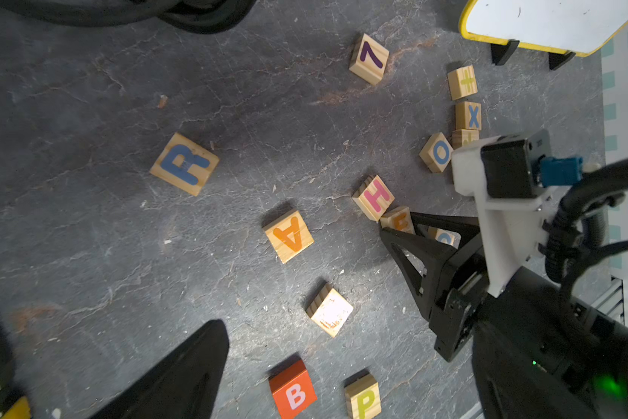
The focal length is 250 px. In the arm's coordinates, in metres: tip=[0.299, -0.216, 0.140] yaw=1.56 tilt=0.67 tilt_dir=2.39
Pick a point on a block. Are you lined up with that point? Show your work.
Block: at (184, 166)
Where the gripper would land if it went straight down: (273, 260)
Error right in the image ≈ -0.062 m
Error up in the image ≈ 0.068 m
Image right, in the arm's axes = (cos(yaw), sin(yaw)) = (cos(1.56), sin(1.56)) = (0.011, 1.000)
Image up, in the arm's axes = (-sin(yaw), cos(yaw)) = (-1.000, 0.011)
Move = error right · image right + error up · image up = -0.062 · (0.011, 1.000) + 0.068 · (-1.000, 0.011) = (-0.069, -0.061) m
New position = tip + move = (0.299, -0.216) + (-0.069, -0.061) = (0.230, -0.277) m
Distance to move = √((-0.069)² + (-0.061)²) = 0.092 m
Lined up (within 0.02 m)? 0.092 ≥ 0.02, so no
